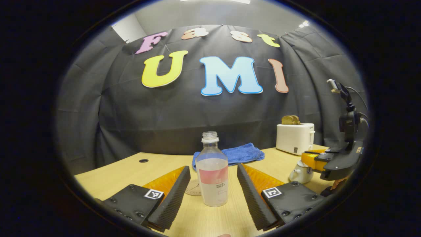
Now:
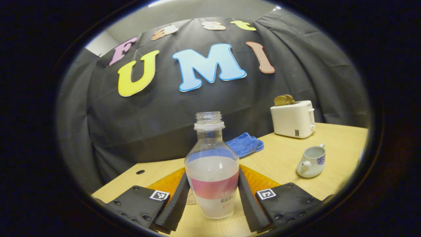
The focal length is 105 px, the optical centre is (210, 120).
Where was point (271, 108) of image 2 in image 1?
[278, 125]
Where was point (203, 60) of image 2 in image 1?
[226, 69]
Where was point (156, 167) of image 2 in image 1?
[161, 159]
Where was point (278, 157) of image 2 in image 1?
[274, 167]
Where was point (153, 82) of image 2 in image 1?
[177, 80]
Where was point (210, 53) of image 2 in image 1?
[234, 65]
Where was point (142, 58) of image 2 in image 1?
[170, 55]
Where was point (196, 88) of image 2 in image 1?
[216, 95]
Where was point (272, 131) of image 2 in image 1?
[274, 145]
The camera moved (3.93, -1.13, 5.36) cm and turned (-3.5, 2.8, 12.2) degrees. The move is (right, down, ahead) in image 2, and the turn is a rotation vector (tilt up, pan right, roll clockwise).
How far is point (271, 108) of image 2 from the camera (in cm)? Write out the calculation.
Match in image 1: (278, 125)
Lens distortion: too large to triangulate
Depth by eye: about 49.0 cm
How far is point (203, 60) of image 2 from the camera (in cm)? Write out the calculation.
Match in image 1: (226, 69)
Lens distortion: too large to triangulate
Depth by eye: about 50.3 cm
